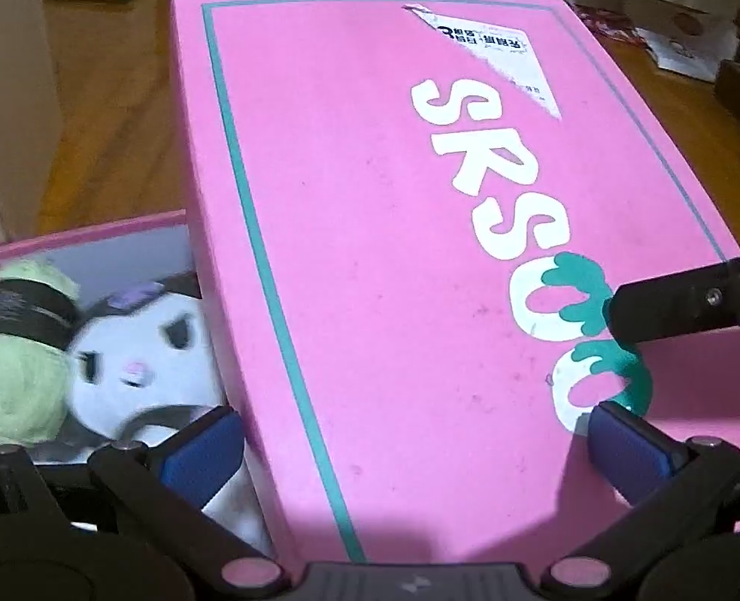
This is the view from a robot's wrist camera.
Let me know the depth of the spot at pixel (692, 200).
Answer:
20.0 cm.
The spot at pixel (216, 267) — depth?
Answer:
14.9 cm.
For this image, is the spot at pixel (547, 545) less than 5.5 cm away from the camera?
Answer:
Nope.
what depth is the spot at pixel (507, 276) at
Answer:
16.5 cm.
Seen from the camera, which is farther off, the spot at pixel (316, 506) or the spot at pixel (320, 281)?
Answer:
The spot at pixel (320, 281).
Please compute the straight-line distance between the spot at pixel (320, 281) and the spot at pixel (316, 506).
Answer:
6.1 cm.
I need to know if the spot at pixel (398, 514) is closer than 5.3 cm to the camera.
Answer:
Nope.
